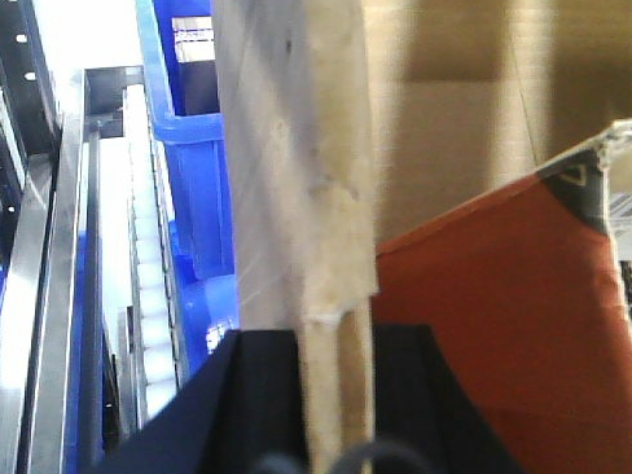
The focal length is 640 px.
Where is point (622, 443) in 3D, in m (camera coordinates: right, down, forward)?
(0.066, 0.044, 0.144)

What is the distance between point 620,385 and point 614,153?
50 millimetres

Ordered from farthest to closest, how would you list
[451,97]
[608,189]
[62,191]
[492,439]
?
[62,191] > [451,97] > [608,189] > [492,439]

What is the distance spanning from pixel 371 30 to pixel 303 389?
0.25 meters

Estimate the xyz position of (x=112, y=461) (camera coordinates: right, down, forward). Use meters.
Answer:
(-0.024, 0.026, 0.077)

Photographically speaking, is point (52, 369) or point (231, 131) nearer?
point (231, 131)

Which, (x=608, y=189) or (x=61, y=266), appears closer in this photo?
(x=608, y=189)

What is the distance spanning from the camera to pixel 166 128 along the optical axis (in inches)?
20.95

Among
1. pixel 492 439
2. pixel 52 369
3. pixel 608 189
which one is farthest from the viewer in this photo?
pixel 52 369

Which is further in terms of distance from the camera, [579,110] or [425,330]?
[579,110]

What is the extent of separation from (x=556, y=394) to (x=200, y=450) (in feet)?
0.34

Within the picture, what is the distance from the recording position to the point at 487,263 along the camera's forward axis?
158 mm

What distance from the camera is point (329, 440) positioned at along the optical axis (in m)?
0.09

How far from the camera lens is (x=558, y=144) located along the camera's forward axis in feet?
1.06

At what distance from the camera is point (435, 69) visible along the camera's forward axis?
0.32 meters

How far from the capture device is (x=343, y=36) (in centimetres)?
8.6

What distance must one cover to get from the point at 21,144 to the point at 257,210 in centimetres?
66.2

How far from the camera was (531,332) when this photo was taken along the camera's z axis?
15.4 cm

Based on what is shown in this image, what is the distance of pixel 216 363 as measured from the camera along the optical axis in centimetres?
9.9

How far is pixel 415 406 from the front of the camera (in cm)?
8.7

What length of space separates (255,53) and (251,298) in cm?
5.6

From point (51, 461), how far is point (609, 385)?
0.41 m

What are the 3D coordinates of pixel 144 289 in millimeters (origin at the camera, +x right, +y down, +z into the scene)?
(-179, 54, 677)
